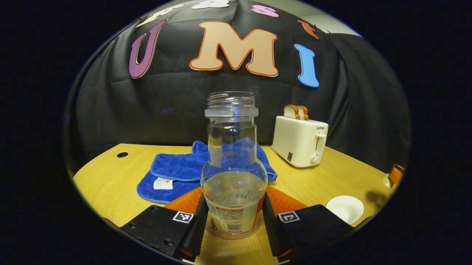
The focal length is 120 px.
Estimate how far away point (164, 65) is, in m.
0.309
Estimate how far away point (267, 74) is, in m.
0.402
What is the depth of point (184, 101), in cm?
38.3
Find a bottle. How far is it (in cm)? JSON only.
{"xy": [233, 179], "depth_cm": 8.1}
